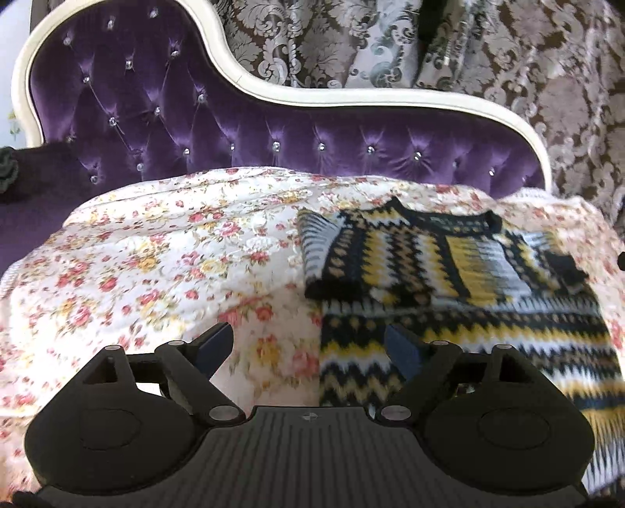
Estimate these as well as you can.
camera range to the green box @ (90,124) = No green box in this image
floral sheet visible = True
